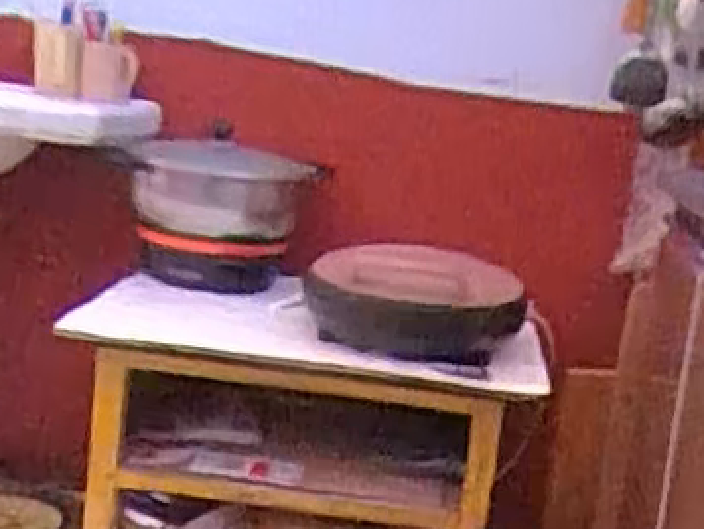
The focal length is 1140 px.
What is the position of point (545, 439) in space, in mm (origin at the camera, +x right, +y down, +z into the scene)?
(364, 329, 2117)

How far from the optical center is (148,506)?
6.156ft

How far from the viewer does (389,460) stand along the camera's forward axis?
1.724m

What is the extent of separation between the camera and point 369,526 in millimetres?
1723

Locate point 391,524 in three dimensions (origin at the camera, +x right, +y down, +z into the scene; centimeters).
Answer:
(5.9, 38.9, 169.8)

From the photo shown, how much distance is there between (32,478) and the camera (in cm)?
212.3

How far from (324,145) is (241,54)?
1.427ft

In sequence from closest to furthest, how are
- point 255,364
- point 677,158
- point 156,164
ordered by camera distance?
1. point 255,364
2. point 156,164
3. point 677,158

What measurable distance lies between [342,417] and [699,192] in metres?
0.616

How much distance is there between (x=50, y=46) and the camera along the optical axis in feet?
6.611

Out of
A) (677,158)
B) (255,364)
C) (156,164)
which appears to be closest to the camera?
(255,364)

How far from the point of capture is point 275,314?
1881 mm

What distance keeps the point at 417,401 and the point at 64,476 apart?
2.611 ft

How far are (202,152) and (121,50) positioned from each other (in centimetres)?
35.3

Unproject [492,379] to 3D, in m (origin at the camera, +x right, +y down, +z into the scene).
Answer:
(0.198, 0.164, 1.603)

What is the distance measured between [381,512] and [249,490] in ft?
0.680

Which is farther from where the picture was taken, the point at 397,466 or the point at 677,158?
the point at 677,158

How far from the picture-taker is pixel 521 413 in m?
2.141

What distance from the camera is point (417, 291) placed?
1685 mm

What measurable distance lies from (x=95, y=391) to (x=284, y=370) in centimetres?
28.4

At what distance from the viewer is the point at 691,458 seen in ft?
5.959

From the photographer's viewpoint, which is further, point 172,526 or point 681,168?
point 681,168

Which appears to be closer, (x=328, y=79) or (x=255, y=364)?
(x=255, y=364)
